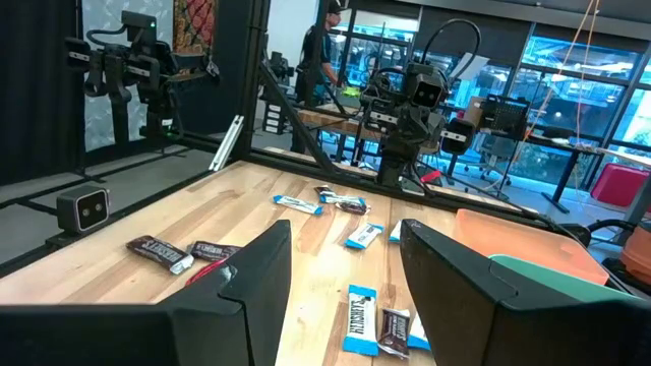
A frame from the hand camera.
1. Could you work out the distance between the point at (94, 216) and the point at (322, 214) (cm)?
34.2 centimetres.
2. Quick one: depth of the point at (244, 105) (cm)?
76.5 centimetres.
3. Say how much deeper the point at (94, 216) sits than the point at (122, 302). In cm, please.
8.8 centimetres.
